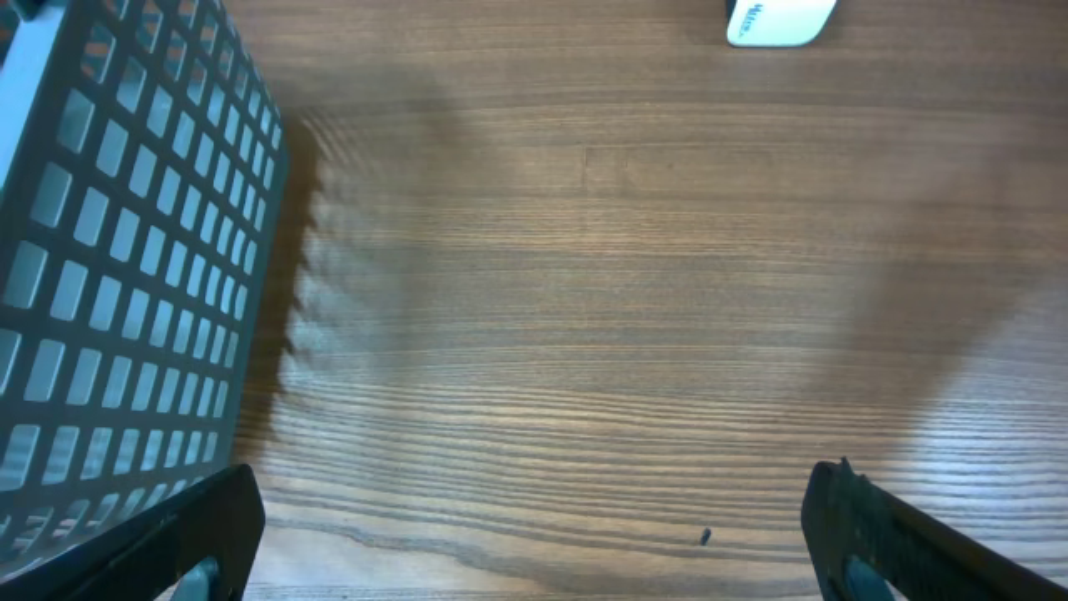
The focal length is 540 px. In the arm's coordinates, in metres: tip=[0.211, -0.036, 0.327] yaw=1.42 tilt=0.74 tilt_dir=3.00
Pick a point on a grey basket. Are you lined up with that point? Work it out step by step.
Grey basket: pixel (146, 161)
Spot straight below the gripper: (537, 467)
Gap right in the picture: about -0.207 m
Gap up in the picture: about 0.155 m
Picture right, in the arm's axes = (cos(yaw), sin(yaw)) = (cos(1.42), sin(1.42)) = (0.150, 0.989)
Picture up, in the arm's axes = (-sin(yaw), cos(yaw)) = (-0.989, 0.150)
Move = gap right * picture right + gap up * picture up = -0.207 * (0.150, 0.989) + 0.155 * (-0.989, 0.150) = (-0.184, -0.181) m
Target = tip + move = (0.211, -0.036) + (-0.184, -0.181) = (0.027, -0.217) m
Length of the move = sqrt((-0.184)^2 + (-0.181)^2) = 0.258 m
Lined up (within 0.02 m)? 0.258 >= 0.02, so no
